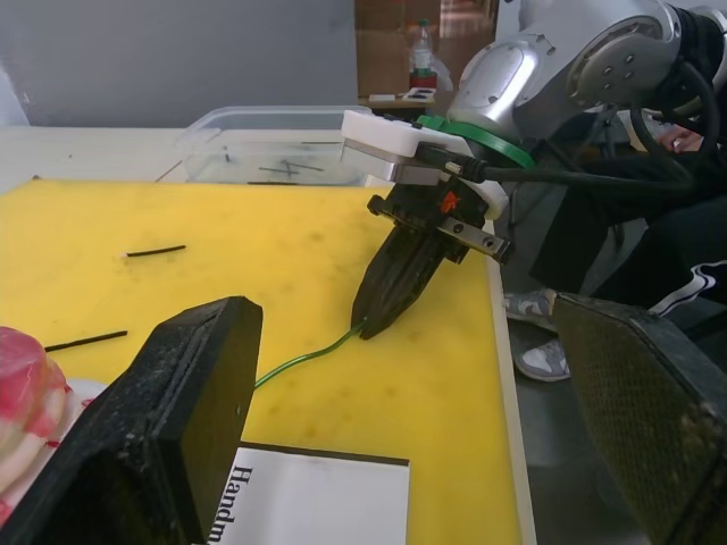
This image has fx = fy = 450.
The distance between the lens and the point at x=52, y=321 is 0.296 meters.
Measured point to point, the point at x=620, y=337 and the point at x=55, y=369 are 0.203 meters apart.
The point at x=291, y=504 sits 0.181 meters from the camera.
